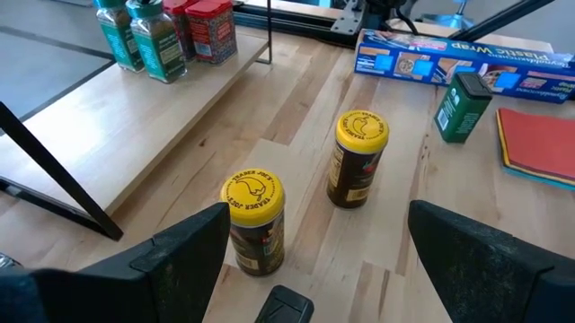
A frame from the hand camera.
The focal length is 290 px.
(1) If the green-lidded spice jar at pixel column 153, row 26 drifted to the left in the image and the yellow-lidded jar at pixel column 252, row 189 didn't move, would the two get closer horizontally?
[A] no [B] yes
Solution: A
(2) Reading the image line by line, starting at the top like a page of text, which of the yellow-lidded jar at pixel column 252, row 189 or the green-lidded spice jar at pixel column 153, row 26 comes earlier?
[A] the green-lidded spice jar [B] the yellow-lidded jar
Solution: A
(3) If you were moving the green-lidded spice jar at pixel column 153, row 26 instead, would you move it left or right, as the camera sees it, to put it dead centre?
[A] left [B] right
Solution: B
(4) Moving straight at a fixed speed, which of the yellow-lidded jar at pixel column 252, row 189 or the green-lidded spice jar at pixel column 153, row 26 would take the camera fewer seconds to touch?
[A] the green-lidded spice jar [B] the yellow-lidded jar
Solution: B
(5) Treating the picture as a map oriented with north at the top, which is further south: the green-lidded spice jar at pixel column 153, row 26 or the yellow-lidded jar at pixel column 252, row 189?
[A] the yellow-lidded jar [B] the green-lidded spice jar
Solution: A
